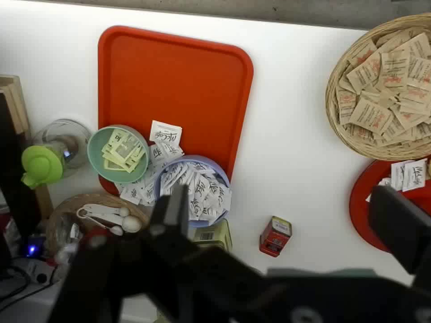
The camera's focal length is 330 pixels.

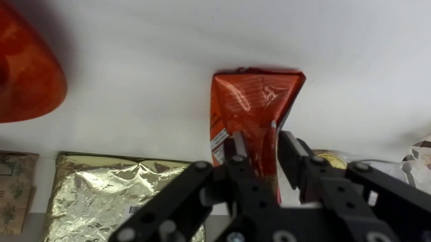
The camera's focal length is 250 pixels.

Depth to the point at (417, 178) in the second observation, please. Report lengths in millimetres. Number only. 332
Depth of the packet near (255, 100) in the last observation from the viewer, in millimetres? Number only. 176
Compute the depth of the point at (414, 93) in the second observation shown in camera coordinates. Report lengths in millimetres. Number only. 226
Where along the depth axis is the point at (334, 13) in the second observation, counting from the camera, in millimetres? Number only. 139
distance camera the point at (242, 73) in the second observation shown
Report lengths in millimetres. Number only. 182
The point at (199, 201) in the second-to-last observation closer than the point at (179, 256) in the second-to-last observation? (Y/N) N
